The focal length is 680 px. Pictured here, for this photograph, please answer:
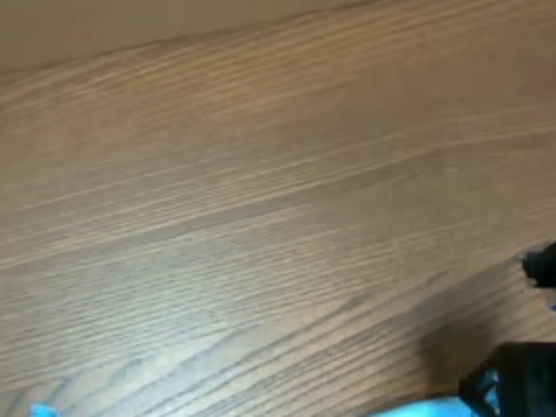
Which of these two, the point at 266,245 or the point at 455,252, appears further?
the point at 455,252

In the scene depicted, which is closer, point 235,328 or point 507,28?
point 235,328

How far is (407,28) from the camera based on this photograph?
0.67m

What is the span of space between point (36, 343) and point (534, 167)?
0.45 m

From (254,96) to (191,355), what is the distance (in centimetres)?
23.0

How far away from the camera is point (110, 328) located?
471mm

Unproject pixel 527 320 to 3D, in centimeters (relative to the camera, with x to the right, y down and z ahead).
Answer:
(19.1, 9.0, 57.5)

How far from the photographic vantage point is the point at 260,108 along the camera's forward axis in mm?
585

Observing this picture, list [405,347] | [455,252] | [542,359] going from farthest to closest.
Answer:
[455,252] → [405,347] → [542,359]

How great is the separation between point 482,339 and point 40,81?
1.324ft

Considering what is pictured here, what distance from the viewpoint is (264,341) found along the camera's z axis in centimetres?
50.3

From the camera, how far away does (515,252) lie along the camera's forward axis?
1.962ft

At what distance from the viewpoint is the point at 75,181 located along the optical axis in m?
0.51

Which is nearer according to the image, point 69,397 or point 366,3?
point 69,397

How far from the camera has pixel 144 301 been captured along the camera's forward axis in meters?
0.49

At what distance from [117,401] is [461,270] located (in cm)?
29.3

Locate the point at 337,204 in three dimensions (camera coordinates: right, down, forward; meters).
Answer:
(0.044, -0.002, 0.568)

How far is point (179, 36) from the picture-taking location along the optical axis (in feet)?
1.92

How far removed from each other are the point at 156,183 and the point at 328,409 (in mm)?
214

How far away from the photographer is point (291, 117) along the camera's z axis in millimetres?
590

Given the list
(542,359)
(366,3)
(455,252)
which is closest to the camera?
(542,359)

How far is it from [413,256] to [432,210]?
0.151ft

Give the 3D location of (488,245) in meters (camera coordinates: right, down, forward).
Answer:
(0.165, 0.032, 0.593)
